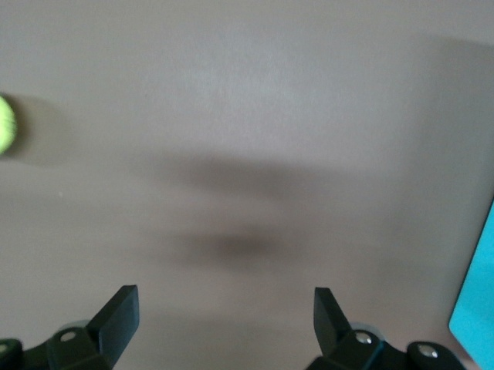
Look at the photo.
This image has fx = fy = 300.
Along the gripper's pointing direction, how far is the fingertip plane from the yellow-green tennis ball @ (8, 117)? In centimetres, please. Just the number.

14.0

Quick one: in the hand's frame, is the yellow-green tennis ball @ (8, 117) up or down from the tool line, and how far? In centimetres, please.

up: 11.2

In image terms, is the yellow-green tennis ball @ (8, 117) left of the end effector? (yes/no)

Yes

